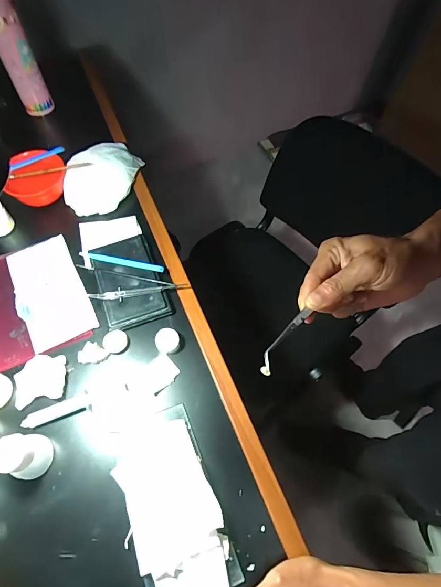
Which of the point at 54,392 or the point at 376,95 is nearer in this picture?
the point at 54,392

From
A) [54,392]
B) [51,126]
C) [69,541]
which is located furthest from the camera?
[51,126]

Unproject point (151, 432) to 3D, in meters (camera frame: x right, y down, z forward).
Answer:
(-0.090, 0.179, 0.416)

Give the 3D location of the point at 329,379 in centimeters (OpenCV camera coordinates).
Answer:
(39.7, 31.4, 123.5)

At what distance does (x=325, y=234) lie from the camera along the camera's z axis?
1.042 meters

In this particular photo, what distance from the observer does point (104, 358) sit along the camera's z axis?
0.462 meters

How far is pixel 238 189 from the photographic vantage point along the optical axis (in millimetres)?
1899

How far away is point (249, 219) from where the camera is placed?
155.9 cm

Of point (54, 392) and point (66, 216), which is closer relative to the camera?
point (54, 392)

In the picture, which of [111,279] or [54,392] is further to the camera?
[111,279]

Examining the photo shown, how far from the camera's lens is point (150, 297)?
1.625 ft

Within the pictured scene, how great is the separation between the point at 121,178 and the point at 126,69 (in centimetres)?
113.6

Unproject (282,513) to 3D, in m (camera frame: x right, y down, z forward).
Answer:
(0.070, 0.256, 0.384)

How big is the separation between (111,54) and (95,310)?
133.5 cm

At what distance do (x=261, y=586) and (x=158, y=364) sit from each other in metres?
0.269

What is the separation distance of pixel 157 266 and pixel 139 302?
65 mm

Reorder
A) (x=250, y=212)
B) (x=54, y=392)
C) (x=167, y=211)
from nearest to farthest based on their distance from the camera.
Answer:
(x=54, y=392) < (x=250, y=212) < (x=167, y=211)

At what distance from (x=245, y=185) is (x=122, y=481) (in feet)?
5.739

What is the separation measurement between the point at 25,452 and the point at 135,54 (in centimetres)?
151.4

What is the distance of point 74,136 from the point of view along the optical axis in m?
0.848

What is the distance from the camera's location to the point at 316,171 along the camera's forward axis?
0.891 m

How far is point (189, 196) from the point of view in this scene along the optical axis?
6.064 ft

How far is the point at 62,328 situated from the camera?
47.3 centimetres
